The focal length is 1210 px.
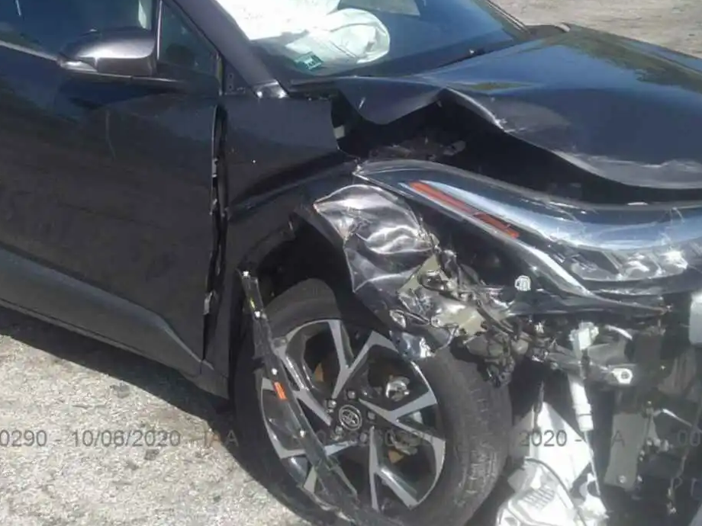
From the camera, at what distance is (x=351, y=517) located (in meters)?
3.41

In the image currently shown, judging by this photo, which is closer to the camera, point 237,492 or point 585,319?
point 585,319

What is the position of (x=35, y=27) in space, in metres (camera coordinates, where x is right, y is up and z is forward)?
(-1.08, 0.80, 4.02)

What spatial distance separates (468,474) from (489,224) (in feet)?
2.16

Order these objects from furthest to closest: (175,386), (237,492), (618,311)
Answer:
(175,386) > (237,492) > (618,311)

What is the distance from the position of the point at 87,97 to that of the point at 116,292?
2.07 feet

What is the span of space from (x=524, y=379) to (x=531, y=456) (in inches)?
7.9

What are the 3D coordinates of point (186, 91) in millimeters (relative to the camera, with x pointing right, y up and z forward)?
(-496, 518, 3591)

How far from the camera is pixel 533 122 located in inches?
126

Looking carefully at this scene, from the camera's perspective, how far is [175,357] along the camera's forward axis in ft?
12.3

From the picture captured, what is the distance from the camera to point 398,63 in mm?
3888

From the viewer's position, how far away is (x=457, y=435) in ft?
10.4

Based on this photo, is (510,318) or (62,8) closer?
(510,318)

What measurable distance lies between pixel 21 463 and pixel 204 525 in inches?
28.6

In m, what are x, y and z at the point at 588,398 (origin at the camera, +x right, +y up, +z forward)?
(0.61, -0.35, 3.22)

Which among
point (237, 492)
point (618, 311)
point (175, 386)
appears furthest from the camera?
point (175, 386)

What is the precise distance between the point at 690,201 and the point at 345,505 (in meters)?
1.24

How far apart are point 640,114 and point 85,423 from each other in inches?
83.2

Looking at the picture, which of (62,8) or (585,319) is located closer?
(585,319)

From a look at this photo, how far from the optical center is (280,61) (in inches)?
144

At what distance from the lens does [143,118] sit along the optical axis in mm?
3644

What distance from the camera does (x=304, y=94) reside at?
11.5 ft

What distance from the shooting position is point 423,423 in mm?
3235
